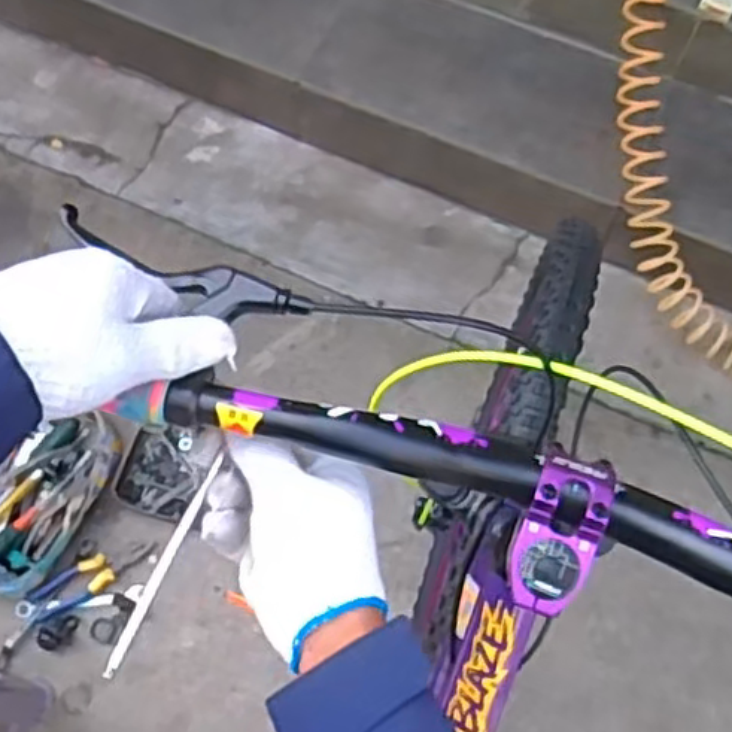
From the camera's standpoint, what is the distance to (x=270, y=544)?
1.599 feet

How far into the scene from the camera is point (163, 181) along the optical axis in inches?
64.94

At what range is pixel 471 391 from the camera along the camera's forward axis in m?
1.523

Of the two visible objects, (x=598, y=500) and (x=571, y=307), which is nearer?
(x=598, y=500)

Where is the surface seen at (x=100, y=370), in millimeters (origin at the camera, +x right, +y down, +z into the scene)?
(-119, 2, 418)

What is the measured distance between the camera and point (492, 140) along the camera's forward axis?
1537 mm

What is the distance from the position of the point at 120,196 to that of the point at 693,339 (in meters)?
1.012

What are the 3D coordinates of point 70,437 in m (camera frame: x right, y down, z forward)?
(-0.452, 0.109, 1.423)

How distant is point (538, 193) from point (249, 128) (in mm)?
538

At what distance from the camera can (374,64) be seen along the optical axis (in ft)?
5.209

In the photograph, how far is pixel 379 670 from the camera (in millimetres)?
455

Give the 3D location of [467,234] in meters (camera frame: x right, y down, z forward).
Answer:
(0.178, -0.231, 1.624)

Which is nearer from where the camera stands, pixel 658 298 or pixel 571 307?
pixel 571 307

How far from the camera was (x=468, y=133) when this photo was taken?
1.542 m

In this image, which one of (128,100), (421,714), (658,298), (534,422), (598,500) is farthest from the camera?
(128,100)

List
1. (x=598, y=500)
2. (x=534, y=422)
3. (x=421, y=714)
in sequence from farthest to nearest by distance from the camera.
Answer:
(x=534, y=422) → (x=598, y=500) → (x=421, y=714)

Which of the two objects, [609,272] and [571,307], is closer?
[571,307]

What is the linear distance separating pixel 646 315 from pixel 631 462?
268 mm

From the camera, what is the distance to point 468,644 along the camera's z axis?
611 mm

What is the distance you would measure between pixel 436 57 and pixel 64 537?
98.9 centimetres

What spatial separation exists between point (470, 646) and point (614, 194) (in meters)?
1.057

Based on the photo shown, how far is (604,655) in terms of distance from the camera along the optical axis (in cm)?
134.6

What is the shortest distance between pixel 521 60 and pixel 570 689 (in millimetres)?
1023
